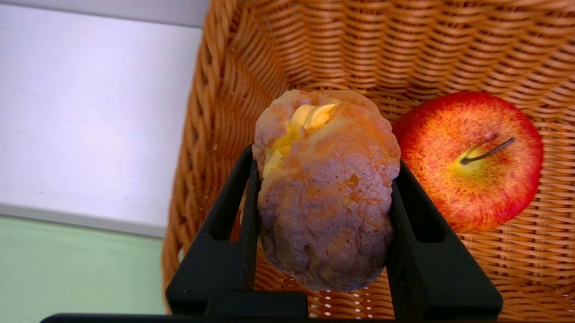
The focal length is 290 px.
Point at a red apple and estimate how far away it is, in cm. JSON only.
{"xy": [466, 124], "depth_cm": 14.2}
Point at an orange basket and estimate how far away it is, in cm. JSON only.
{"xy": [406, 50], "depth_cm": 18.0}
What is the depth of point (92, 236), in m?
0.221
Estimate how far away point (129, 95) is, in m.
0.235
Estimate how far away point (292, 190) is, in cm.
9.9
